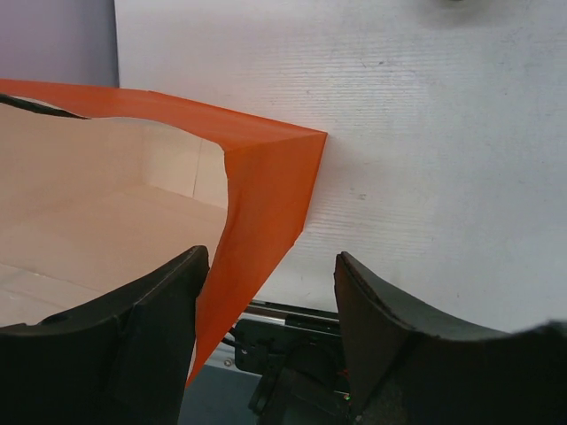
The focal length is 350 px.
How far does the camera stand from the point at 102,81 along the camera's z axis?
41.7 centimetres

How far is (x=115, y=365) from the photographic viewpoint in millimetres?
70

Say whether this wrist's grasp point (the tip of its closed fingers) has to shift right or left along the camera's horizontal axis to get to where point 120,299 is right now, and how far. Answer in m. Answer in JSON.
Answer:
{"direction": "left", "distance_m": 0.036}

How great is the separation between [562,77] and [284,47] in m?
0.249

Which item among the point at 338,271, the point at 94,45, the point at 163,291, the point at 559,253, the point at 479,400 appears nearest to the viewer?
the point at 479,400

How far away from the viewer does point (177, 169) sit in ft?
1.356

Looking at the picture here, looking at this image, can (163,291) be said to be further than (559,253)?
No

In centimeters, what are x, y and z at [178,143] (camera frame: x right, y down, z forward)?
(-12.1, -8.5, 40.8)

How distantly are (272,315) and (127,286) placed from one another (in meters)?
0.337

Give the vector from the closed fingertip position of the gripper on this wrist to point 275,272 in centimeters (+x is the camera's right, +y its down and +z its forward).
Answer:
(-0.2, 4.8, 26.2)

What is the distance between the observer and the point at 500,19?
0.298m

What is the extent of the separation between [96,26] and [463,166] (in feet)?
1.429

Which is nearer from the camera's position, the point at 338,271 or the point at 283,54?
the point at 338,271

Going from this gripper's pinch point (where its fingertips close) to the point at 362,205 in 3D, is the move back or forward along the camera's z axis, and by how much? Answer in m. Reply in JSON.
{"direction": "forward", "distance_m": 0.216}

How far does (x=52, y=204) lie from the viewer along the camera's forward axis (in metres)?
0.342

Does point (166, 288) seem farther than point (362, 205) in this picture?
No

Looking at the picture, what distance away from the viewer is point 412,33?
12.48 inches

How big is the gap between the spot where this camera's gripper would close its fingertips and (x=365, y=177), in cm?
23.5

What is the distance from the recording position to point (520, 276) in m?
0.341

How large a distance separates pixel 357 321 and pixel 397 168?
0.900 feet

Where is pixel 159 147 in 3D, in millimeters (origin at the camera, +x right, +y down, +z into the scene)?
(-147, -83, 417)

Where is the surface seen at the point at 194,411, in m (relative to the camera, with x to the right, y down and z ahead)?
(-0.127, 0.283, 0.502)

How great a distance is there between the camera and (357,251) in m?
0.379

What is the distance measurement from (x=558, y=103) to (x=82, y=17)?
0.495m

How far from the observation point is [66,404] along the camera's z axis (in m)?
0.059

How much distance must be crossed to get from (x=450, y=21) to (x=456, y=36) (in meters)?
0.014

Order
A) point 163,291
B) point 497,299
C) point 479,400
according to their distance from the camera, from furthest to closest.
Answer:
point 497,299 > point 163,291 > point 479,400
